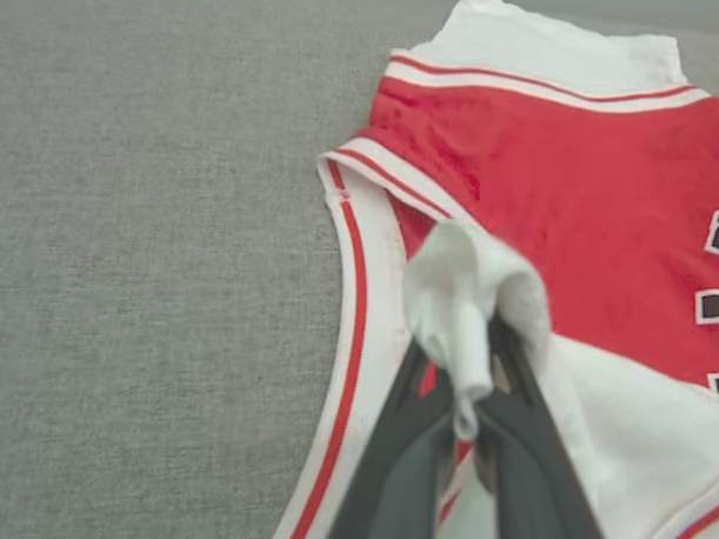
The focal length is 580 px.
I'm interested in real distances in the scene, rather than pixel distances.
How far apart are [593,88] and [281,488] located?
23.4cm

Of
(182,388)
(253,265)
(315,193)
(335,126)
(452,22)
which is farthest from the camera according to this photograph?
(452,22)

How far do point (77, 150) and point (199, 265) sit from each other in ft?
0.25

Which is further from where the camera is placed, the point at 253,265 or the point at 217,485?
the point at 253,265

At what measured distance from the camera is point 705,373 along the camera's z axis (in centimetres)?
18.0

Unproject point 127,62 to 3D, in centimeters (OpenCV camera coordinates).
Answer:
(-10.1, -9.1, 26.9)

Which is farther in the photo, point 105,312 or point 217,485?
point 105,312

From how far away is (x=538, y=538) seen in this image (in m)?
0.06

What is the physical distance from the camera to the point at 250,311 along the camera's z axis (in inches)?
7.48

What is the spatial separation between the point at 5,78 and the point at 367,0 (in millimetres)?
186

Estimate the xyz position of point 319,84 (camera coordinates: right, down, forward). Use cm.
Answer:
(-1.7, -8.4, 26.7)

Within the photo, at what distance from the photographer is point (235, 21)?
0.989ft

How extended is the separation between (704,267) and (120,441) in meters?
0.20

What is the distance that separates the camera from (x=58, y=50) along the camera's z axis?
0.27 m

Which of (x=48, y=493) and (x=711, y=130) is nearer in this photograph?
(x=48, y=493)

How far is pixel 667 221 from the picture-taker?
217mm

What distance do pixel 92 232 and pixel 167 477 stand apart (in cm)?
9.2

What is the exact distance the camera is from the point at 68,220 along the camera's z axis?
210 mm

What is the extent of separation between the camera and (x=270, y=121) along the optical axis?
9.72 inches

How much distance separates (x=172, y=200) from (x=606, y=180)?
0.17 metres

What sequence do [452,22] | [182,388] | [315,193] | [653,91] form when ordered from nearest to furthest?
1. [182,388]
2. [315,193]
3. [653,91]
4. [452,22]

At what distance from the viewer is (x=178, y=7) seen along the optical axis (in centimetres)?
30.8

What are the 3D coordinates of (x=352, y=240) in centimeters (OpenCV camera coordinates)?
(-0.2, -1.0, 20.7)
